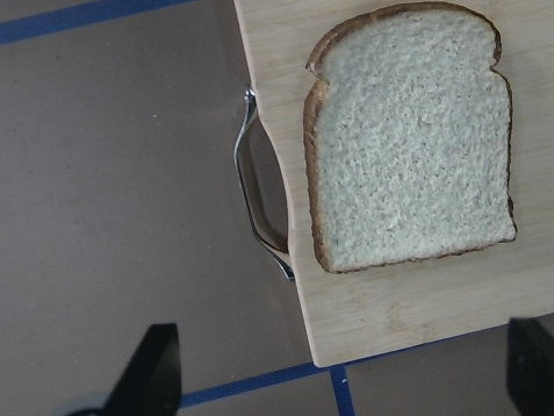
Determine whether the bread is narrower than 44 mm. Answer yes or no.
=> No
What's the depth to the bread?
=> 268 mm
